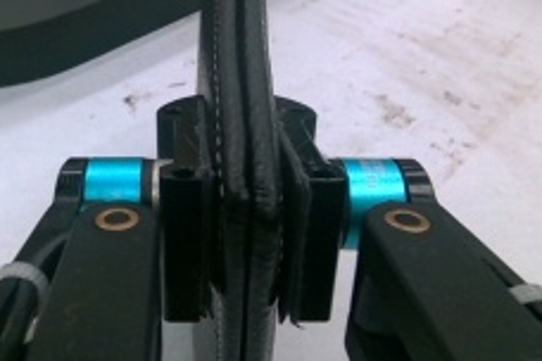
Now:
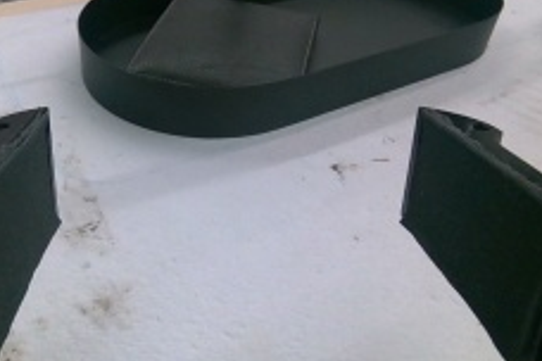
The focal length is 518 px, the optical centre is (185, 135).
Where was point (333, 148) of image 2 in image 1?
[130, 79]
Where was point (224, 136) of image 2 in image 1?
[13, 83]
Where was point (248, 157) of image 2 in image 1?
[37, 103]
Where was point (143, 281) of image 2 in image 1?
out of view
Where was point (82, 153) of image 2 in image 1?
out of view
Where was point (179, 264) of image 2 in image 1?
out of view
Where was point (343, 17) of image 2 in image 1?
out of view
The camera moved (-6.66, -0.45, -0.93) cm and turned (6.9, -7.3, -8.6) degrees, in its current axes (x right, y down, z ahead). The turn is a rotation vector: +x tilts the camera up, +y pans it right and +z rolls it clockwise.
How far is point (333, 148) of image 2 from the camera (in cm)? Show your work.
In image 1: (130, 79)
Lens distortion: small
Corrected for the turn = (130, 79) rotated by (-6.9, 7.3, 8.6) degrees = (200, 139)
Shift in x = 200 - 333 = -133 px
Pixels from centre = 200 - 185 = 15 px
Depth = (focal length * move right - pixels from centre * move ahead) / shift = (518 * (-6.66) - 15 * (-0.93)) / (-133) = (-3449.88 - (-13.95)) / (-133) = -3435.93 / (-133) = 25.8 cm
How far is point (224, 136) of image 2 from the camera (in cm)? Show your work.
In image 1: (13, 83)
Lens distortion: small
Corrected for the turn = (13, 83) rotated by (-6.9, 7.3, 8.6) degrees = (89, 127)
Shift in x = 89 - 224 = -135 px
Pixels from centre = 89 - 185 = -96 px
Depth = (focal length * move right - pixels from centre * move ahead) / shift = (518 * (-6.66) - (-96) * (-0.93)) / (-135) = (-3449.88 - 89.28) / (-135) = -3539.16 / (-135) = 26.2 cm
